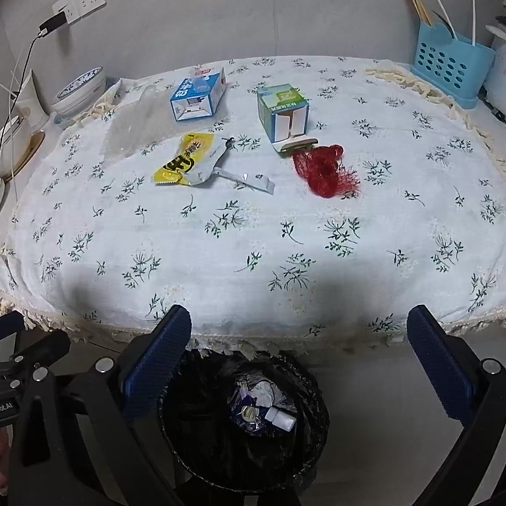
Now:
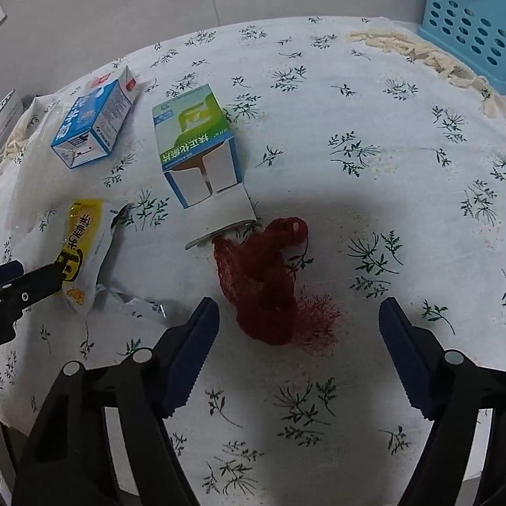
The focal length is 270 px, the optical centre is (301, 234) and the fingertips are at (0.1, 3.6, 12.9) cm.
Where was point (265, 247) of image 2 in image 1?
[325, 151]
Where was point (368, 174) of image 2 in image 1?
[373, 137]
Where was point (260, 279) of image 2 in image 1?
[321, 164]
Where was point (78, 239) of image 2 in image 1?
[191, 153]
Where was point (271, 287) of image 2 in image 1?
[326, 167]
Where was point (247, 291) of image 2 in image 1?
[314, 169]
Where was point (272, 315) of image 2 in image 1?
[326, 180]
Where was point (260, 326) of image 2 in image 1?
[319, 186]
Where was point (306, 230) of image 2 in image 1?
[341, 153]
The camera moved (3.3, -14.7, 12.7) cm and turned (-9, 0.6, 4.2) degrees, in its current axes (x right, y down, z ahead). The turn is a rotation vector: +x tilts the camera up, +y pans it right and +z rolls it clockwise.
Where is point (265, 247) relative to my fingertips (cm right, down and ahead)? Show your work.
In image 1: (325, 151)
Lens distortion: small
Without the rotation = (325, 151) rotated by (9, -0.6, -4.2) degrees = (315, 100)
Disparity in y = 100 - 247 = -147 px
Pixels from centre = 100 - 234 = -134 px
Depth = (focal length * move down - pixels from centre * move ahead) / disparity = (270 * (-14.7) - (-134) * 12.7) / (-147) = (-3969 - (-1701.8)) / (-147) = -2267.2 / (-147) = 15.4 cm
Right of the camera = (x - centre x) * depth / focal length = (265 - 301) * 15.4 / 270 = -2.1 cm
Down from the camera = (y - centre y) * depth / focal length = (247 - 234) * 15.4 / 270 = 0.7 cm
Offset = (right, down, depth) - fingertips = (-2.1, 0.7, 15.4) - (0.1, 3.6, 12.9) = (-2.2, -2.9, 2.5) cm
Between the fingers? no
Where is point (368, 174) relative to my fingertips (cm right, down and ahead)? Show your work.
In image 1: (373, 137)
Lens distortion: too large to triangulate
Depth by eye ~ 19.2 cm
Right of the camera ~ 5.0 cm
Down from the camera ~ -4.5 cm
Offset = (right, down, depth) - fingertips = (5.0, -4.5, 19.2) - (0.1, 3.6, 12.9) = (4.9, -8.1, 6.3) cm
Between the fingers? no
